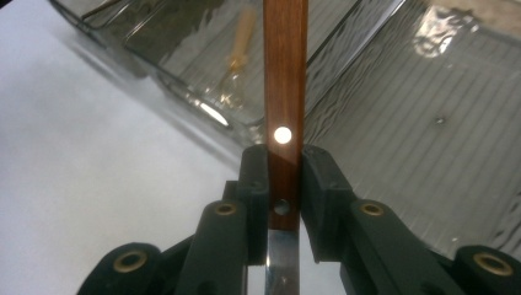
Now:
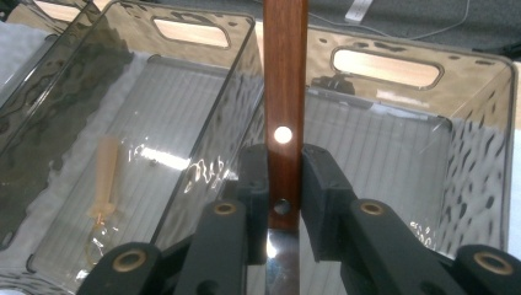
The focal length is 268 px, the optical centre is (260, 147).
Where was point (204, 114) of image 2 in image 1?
[334, 13]
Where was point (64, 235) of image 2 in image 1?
[197, 77]
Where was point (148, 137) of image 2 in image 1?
hidden
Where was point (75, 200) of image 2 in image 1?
[209, 54]
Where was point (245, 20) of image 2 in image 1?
out of view
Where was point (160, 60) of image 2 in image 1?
out of view
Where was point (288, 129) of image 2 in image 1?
moved
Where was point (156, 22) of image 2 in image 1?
out of view
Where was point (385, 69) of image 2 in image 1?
out of view
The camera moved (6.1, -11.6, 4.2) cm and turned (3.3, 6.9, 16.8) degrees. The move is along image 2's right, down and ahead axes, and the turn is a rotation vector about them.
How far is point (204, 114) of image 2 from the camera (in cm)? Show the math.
Same point in image 1: (334, 13)
Lens distortion: small
With the camera's turn undone = (334, 13) rotated by (-3.3, -6.9, -16.8) degrees = (262, 23)
Parallax in y = 23 - 114 = -91 px
Pixels from centre = 23 - 147 = -124 px
Depth = (focal length * move down - pixels from centre * move ahead) / parallax = (268 * (-11.6) - (-124) * 4.2) / (-91) = (-3108.8 - (-520.8)) / (-91) = -2588 / (-91) = 28.4 cm
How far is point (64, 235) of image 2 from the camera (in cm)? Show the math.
Same point in image 1: (197, 77)
Lens distortion: small
With the camera's turn undone = (197, 77) rotated by (-3.3, -6.9, -16.8) degrees = (147, 117)
Parallax in y = 117 - 235 = -118 px
Pixels from centre = 117 - 147 = -30 px
Depth = (focal length * move down - pixels from centre * move ahead) / parallax = (268 * (-11.6) - (-30) * 4.2) / (-118) = (-3108.8 - (-126)) / (-118) = -2982.8 / (-118) = 25.3 cm
